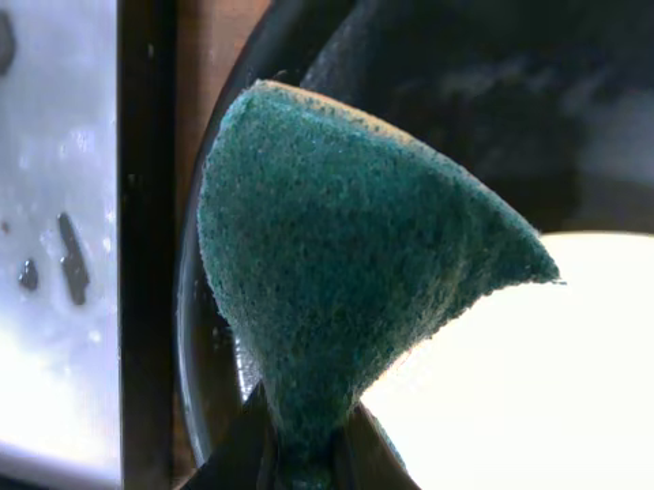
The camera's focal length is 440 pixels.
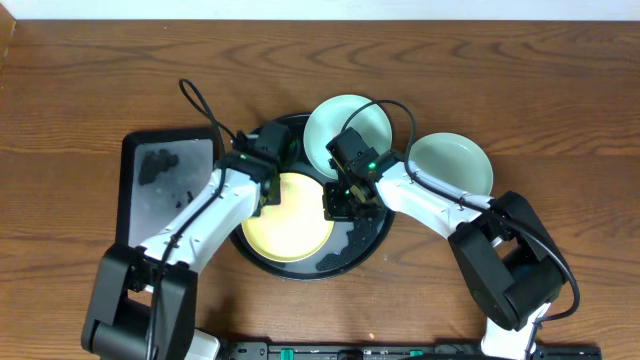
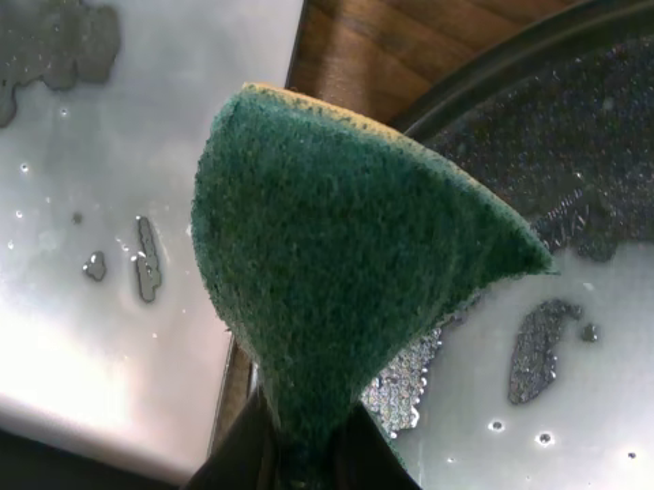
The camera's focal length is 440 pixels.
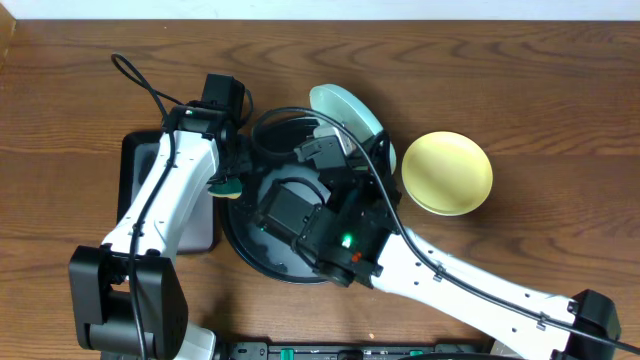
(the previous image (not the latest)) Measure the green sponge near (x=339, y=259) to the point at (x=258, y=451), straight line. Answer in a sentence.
From the green sponge near (x=339, y=259) to the point at (x=258, y=451) it is 32 mm.

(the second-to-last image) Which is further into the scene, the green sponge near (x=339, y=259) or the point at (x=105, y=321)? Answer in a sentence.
Between the green sponge near (x=339, y=259) and the point at (x=105, y=321), the greater distance from the camera belongs to the point at (x=105, y=321).

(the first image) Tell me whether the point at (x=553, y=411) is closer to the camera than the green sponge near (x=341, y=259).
no

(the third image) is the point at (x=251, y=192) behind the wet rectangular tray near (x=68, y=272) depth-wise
no

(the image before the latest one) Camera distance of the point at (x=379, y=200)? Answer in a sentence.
The distance from the camera to the point at (x=379, y=200) is 73 mm.

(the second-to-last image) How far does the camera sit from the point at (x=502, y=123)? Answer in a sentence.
In camera coordinates, the point at (x=502, y=123) has a depth of 172 mm.

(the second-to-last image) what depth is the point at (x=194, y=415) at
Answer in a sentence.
The distance between the lens and the point at (x=194, y=415) is 214 mm.

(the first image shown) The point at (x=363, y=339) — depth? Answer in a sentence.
The photo places the point at (x=363, y=339) at a depth of 75 mm.

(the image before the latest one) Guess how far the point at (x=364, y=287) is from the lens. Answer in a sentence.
The point at (x=364, y=287) lies at roughly 75 mm from the camera.

